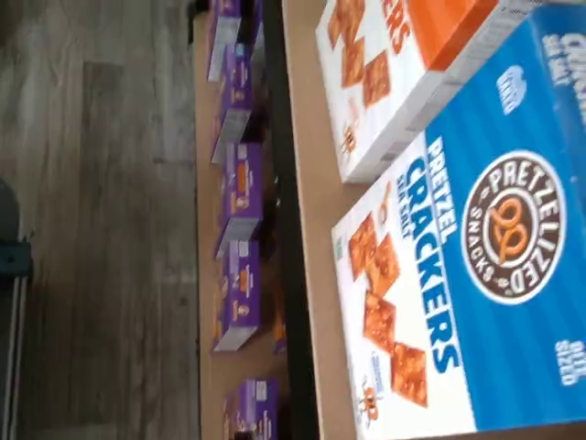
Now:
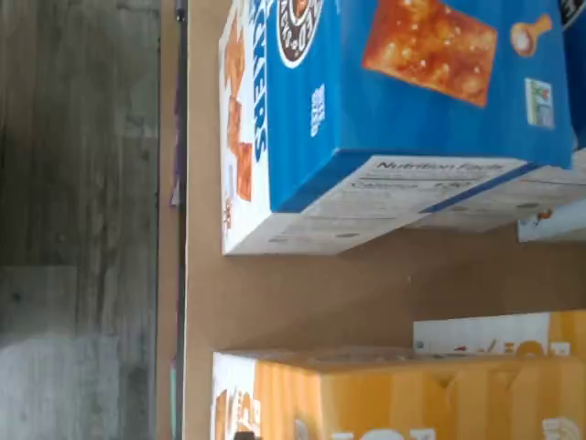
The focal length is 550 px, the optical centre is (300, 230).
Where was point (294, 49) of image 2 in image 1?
[502, 286]
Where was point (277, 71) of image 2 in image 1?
[472, 298]
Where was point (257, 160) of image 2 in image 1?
[440, 371]
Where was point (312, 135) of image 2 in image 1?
[566, 383]
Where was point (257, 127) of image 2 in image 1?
[437, 339]
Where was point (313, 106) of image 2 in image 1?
[561, 356]
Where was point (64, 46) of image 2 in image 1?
[105, 202]
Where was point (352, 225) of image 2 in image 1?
hidden
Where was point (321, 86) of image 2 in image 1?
[577, 342]
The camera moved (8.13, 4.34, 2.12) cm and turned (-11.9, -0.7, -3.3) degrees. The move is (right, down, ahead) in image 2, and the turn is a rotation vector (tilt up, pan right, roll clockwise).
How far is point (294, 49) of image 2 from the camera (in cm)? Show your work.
Match in image 1: (502, 286)
Lens distortion: small
With the camera's turn undone = (502, 286) rotated by (11.9, 0.7, 3.3) degrees = (509, 183)
Shift in x = 509 − 294 = 215 px
Pixels from centre = 509 − 300 = 209 px
Depth = (focal length × move right − pixels from centre × move ahead) / shift = (550 × 8.13 − 209 × 2.12) / 215 = (4471.5 − 443.08) / 215 = 4028.42 / 215 = 18.7 cm
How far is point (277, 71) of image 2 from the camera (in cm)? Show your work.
Match in image 1: (472, 298)
Lens distortion: small
With the camera's turn undone = (472, 298) rotated by (11.9, 0.7, 3.3) degrees = (477, 193)
Shift in x = 477 − 277 = 200 px
Pixels from centre = 477 − 300 = 177 px
Depth = (focal length × move right − pixels from centre × move ahead) / shift = (550 × 8.13 − 177 × 2.12) / 200 = (4471.5 − 375.24) / 200 = 4096.26 / 200 = 20.5 cm
